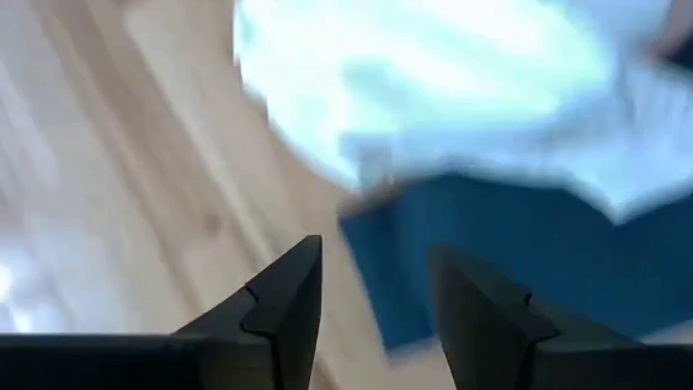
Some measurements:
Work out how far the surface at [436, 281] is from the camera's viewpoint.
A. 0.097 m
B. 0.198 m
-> A
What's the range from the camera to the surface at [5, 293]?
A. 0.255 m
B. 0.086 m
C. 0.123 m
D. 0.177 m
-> A
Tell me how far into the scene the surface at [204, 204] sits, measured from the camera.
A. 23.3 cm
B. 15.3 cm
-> A
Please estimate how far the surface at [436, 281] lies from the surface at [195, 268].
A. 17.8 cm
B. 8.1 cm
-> A
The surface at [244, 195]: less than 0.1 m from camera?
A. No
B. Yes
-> A
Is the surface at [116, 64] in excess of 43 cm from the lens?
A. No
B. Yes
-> A
